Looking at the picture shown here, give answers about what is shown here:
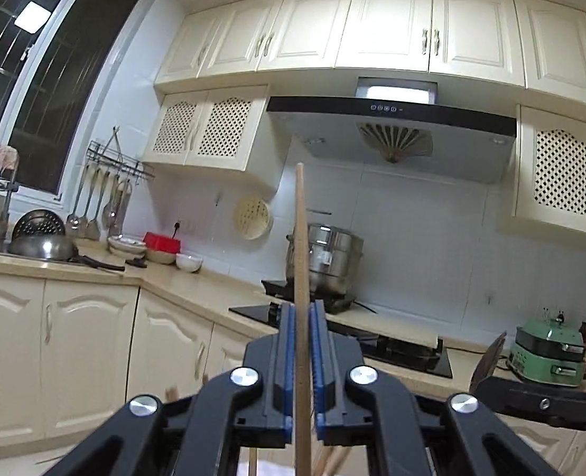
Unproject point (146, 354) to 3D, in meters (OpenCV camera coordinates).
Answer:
(-0.586, 0.465, 1.149)

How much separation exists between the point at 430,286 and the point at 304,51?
44.66 inches

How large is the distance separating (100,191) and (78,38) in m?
0.849

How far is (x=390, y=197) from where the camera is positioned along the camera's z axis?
4.684 feet

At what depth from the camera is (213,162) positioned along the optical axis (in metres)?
1.465

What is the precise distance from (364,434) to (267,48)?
5.027 feet

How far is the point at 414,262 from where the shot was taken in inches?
53.00

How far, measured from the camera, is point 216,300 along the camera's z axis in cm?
119.7

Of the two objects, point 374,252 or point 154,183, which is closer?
point 374,252

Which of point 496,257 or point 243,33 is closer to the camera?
point 496,257

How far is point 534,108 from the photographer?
0.892m

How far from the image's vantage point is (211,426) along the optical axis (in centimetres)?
6.3

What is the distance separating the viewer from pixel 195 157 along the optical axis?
152.1 centimetres

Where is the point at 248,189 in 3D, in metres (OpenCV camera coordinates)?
(-0.234, -0.255, 1.694)

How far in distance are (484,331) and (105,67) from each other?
89.01 inches

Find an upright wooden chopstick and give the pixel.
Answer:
(302, 248)

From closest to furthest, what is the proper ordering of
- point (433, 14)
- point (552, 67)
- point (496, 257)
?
point (552, 67), point (433, 14), point (496, 257)

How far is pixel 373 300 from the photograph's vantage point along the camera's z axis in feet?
4.577
